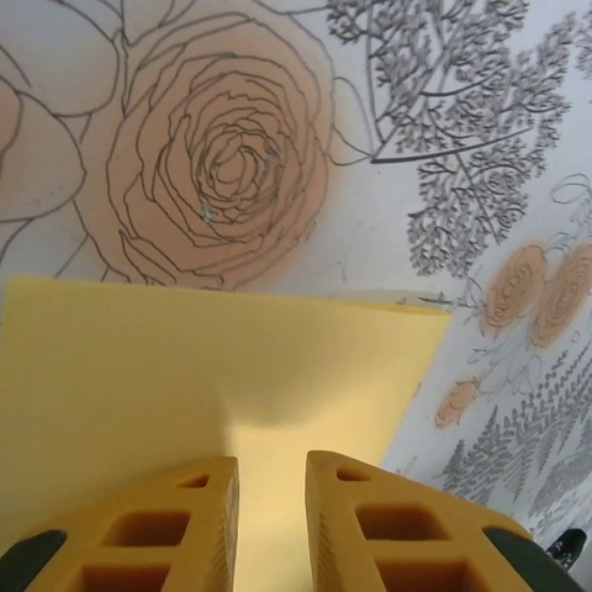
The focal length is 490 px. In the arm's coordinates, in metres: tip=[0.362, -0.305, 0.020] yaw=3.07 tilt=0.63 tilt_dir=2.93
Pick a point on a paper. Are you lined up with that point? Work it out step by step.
Paper: at (117, 382)
Going straight down, the gripper lands at: (247, 449)
Offset right in the picture ≈ -0.022 m
Offset up in the picture ≈ 0.028 m
Picture right, in the arm's axes = (cos(yaw), sin(yaw)) = (cos(3.07), sin(3.07)) = (-0.997, 0.072)
Picture up, in the arm's axes = (-sin(yaw), cos(yaw)) = (-0.072, -0.997)
Move = offset right × picture right + offset up × picture up = -0.022 × (-0.997, 0.072) + 0.028 × (-0.072, -0.997) = (0.020, -0.029) m
New position = tip + move = (0.362, -0.305) + (0.020, -0.029) = (0.382, -0.334) m
Distance to move = √(0.020² + (-0.029)²) = 0.035 m
Lined up (within 0.02 m)? 0.035 ≥ 0.02, so no
